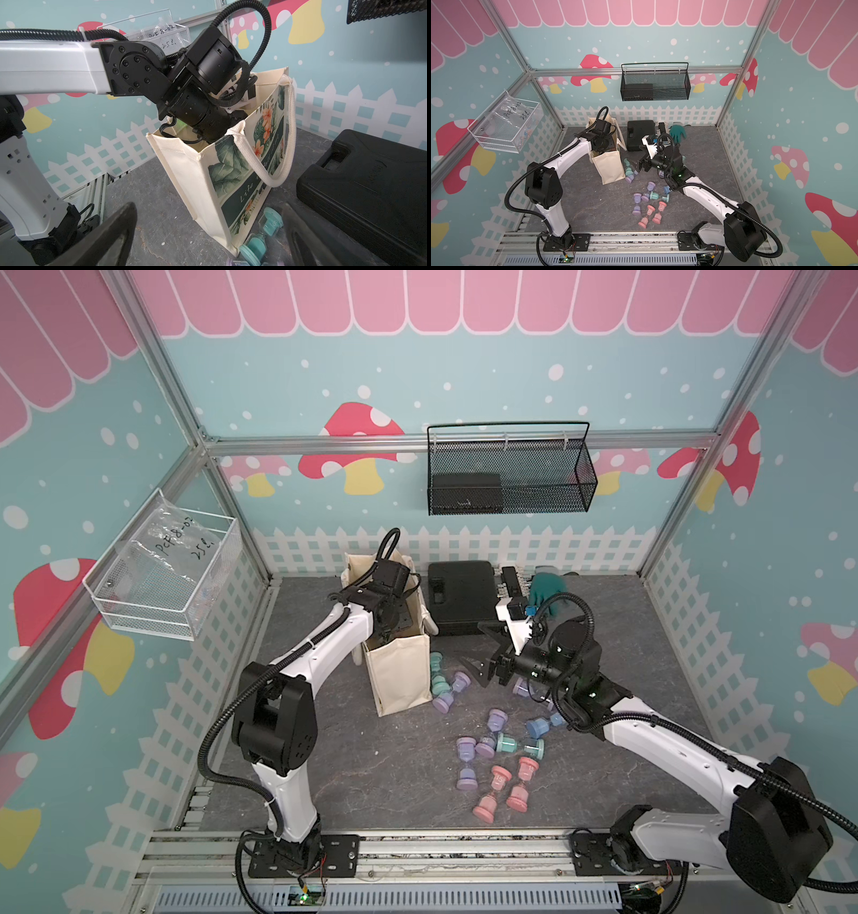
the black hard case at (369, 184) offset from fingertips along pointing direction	5.9 in
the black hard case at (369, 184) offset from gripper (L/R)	12.0 in right
